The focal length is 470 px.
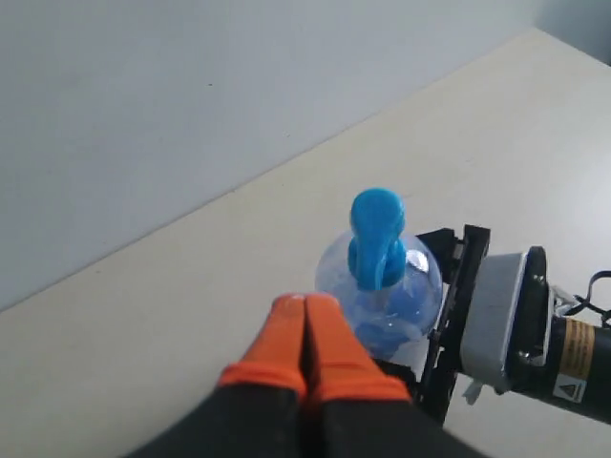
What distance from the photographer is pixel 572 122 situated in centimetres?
69.6

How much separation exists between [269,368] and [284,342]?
0.034ft

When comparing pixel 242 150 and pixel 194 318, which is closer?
pixel 194 318

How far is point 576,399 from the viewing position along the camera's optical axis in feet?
0.821

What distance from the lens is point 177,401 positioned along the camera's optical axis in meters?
0.434

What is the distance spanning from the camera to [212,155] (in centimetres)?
52.9

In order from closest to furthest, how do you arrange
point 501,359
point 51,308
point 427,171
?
point 501,359
point 51,308
point 427,171

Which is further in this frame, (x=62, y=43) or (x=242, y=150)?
(x=242, y=150)

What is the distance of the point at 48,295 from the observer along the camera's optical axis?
0.498 m

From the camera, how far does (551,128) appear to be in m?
0.687

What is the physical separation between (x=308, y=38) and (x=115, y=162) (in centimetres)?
23.6

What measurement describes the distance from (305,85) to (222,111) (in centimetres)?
11.4

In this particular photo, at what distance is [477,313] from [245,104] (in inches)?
13.36

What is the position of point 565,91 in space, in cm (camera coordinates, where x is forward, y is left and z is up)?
(74.3, -41.0, 18.2)

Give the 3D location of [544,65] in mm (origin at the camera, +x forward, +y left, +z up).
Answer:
(784, -398, 235)

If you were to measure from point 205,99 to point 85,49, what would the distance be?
0.129m

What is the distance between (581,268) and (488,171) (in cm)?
16.4

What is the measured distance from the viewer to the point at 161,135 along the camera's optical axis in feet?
1.521

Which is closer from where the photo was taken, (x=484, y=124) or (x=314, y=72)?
(x=314, y=72)

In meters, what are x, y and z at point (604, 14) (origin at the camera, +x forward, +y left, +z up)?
(1.021, -0.649, 0.416)

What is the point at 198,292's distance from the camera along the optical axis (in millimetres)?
504

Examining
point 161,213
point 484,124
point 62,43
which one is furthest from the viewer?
point 484,124

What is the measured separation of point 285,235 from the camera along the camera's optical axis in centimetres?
55.4
